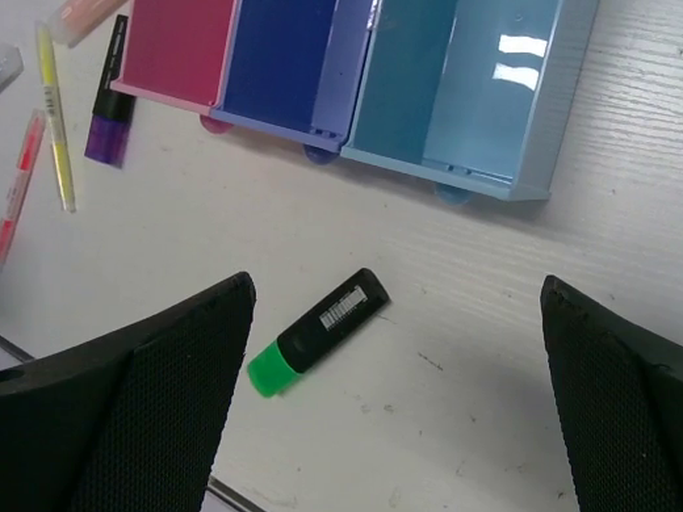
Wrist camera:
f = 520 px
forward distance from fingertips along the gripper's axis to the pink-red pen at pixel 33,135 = 9.6 inches
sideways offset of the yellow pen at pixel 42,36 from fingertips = 11.8 inches left
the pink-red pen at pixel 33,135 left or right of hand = Left
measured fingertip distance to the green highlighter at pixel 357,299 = 5.5 inches
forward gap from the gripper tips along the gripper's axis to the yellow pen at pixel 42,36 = 11.7 inches
